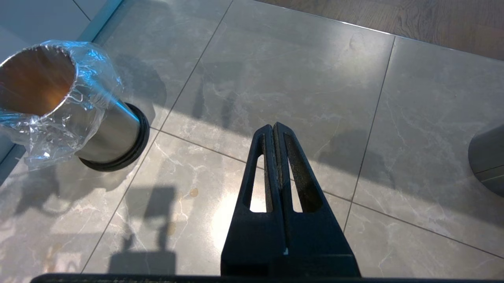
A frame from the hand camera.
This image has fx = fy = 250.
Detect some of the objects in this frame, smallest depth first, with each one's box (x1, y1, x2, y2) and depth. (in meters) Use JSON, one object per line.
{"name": "gray cylinder", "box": [0, 46, 140, 164], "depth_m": 0.608}
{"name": "metal trash can", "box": [468, 125, 504, 197], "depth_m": 0.647}
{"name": "metal trash can", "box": [0, 41, 149, 171], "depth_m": 0.662}

